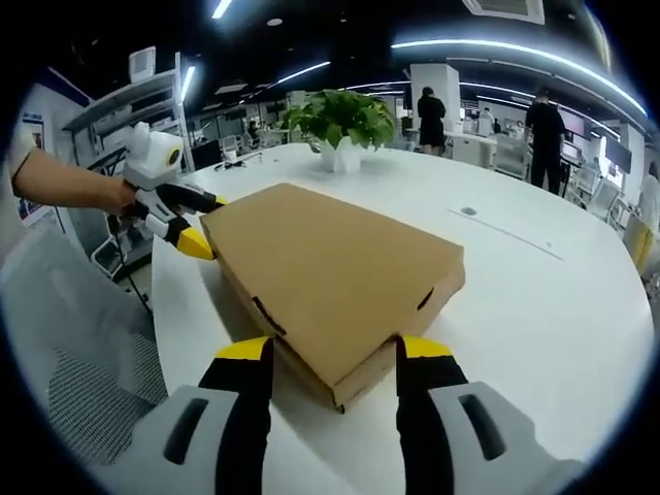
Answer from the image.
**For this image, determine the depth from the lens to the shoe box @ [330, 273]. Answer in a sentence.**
The camera is separated from the shoe box @ [330, 273] by 143 millimetres.

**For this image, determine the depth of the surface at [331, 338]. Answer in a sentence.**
The camera is separated from the surface at [331, 338] by 103 millimetres.

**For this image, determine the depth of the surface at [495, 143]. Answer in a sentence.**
The camera is separated from the surface at [495, 143] by 2102 millimetres.

